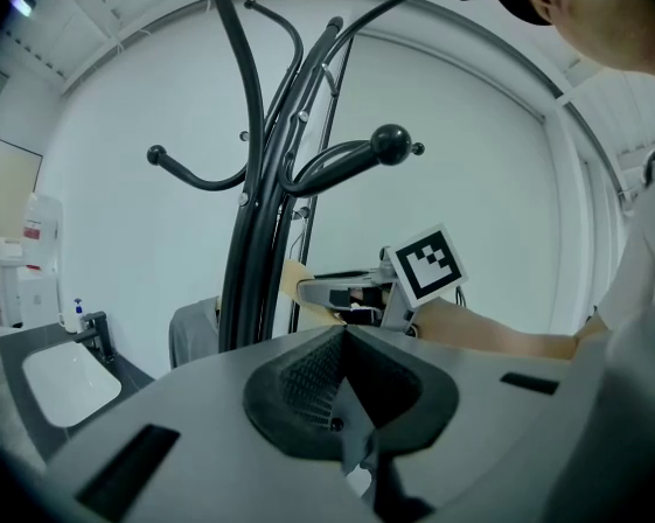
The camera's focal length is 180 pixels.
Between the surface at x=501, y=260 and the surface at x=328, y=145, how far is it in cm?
89.5 centimeters

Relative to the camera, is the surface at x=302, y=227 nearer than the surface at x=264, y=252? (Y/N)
N

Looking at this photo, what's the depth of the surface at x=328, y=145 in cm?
57.1 centimeters

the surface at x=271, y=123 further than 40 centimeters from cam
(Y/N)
N

